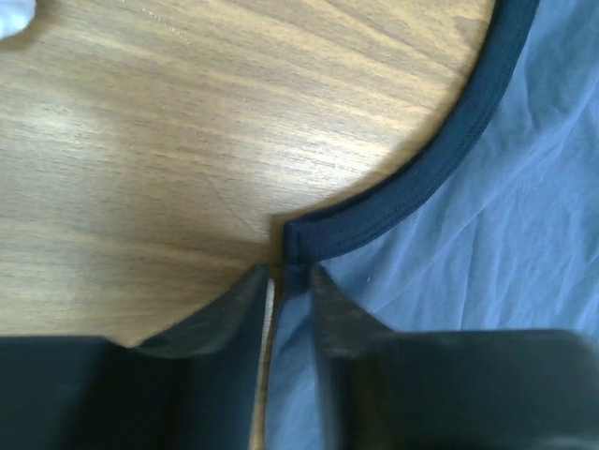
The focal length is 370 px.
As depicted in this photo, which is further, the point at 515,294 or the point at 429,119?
the point at 515,294

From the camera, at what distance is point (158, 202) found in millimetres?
129

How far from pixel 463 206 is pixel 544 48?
0.272 ft

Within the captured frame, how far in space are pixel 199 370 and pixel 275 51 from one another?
114mm

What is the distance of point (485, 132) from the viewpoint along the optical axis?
167mm

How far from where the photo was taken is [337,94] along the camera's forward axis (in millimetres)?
142

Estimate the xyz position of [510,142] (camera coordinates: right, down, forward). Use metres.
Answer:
(0.098, -0.041, 0.170)

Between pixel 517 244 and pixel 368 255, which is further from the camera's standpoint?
pixel 517 244

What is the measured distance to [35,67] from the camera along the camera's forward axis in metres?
0.11

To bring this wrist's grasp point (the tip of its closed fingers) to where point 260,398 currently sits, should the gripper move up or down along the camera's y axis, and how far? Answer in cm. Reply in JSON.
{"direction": "down", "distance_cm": 6.2}

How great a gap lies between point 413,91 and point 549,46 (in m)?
0.07

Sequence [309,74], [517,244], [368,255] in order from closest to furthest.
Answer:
[309,74] → [368,255] → [517,244]

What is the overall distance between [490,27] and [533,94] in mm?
39

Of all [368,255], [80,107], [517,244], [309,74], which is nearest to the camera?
[80,107]

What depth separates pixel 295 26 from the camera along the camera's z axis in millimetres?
129

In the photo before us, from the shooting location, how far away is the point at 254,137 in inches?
5.32

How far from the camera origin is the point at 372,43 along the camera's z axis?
0.14 meters

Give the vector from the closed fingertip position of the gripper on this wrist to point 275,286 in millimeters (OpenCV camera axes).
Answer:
(-5, 7, 5)

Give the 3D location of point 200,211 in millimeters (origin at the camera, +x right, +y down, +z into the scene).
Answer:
(-37, -7, 135)

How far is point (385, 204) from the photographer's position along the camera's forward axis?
0.503 ft

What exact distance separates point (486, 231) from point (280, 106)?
0.12m

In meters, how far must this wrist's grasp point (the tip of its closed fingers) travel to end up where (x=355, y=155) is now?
0.06

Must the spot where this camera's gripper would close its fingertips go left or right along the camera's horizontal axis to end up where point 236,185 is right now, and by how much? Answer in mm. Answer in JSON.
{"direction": "left", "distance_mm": 19}

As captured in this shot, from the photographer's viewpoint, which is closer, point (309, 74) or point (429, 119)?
point (309, 74)

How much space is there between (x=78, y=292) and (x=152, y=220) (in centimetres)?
3.6

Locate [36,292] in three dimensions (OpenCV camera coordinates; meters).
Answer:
(-0.090, 0.021, 0.122)

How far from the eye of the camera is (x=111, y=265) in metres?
0.13
